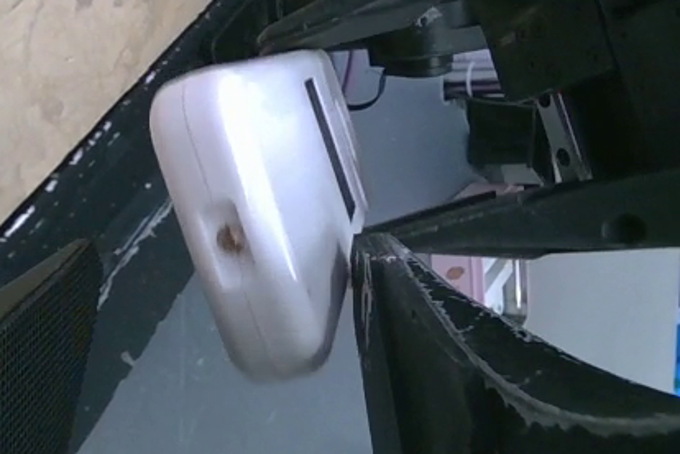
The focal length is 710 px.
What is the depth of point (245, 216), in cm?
10.7
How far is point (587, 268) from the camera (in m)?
2.911
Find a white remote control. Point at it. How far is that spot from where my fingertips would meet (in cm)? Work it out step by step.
Where the fingertips would meet: at (233, 244), depth ≈ 14.8 cm
White remote control: at (248, 117), depth ≈ 11.0 cm
Ahead = object depth - fingertip depth = 11.0 - 14.8 = -3.8 cm
Right of the fingertips ≈ 0.4 cm
Down from the fingertips ≈ -2.6 cm
Total distance = √(ahead² + right² + down²) = √((-3.8)² + 0.4² + (-2.6)²) = 4.6 cm
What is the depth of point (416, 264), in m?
0.121
